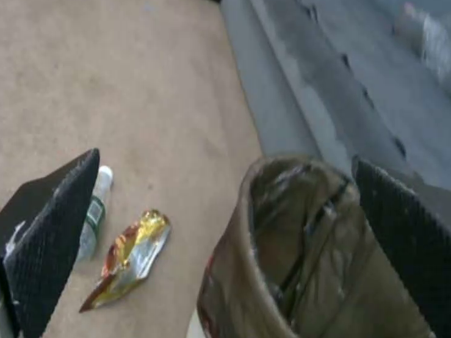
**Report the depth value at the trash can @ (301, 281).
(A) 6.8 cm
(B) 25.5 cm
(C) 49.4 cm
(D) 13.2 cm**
(C) 49.4 cm

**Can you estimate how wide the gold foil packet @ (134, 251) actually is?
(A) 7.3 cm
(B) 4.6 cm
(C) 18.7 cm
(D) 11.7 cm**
(A) 7.3 cm

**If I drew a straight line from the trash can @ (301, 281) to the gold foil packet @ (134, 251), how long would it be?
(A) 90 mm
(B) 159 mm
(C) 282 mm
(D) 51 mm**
(C) 282 mm

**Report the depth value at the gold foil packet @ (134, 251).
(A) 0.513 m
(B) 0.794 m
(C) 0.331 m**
(A) 0.513 m

